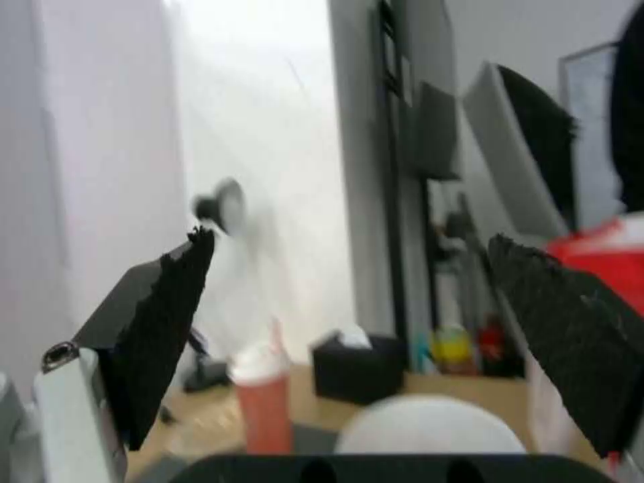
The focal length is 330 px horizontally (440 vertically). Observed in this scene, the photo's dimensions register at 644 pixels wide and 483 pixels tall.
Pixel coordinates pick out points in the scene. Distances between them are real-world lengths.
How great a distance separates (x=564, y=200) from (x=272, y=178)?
1545mm

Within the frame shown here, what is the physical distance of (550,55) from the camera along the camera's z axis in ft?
8.424

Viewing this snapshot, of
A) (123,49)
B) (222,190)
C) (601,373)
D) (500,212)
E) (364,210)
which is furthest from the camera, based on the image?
(500,212)

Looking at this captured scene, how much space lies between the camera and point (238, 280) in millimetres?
1179

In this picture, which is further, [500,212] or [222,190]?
[500,212]

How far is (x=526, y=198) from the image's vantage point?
5.333 ft

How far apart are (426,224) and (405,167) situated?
19.86 inches

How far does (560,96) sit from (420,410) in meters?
2.820

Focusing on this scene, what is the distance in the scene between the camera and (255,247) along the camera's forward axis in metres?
1.132

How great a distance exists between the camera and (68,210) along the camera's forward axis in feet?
3.460

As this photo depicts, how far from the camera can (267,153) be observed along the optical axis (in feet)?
3.555

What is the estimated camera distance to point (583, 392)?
0.081 metres

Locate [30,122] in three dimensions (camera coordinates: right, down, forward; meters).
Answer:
(-0.913, -0.279, 1.008)

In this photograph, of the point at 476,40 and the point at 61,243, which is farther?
the point at 476,40

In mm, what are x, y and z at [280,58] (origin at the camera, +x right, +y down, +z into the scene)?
(-133, -433, 1027)

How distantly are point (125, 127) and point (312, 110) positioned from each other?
2.345 feet

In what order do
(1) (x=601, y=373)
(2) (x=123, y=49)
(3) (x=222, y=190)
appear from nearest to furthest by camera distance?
(1) (x=601, y=373), (3) (x=222, y=190), (2) (x=123, y=49)

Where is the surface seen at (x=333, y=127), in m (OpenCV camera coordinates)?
(0.032, -0.248, 0.951)

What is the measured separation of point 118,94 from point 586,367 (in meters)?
1.408

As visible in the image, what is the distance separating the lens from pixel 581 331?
0.080 m

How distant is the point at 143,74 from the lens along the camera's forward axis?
4.018 ft

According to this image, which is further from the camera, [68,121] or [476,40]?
[476,40]

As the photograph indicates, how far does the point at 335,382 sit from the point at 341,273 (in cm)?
26.0
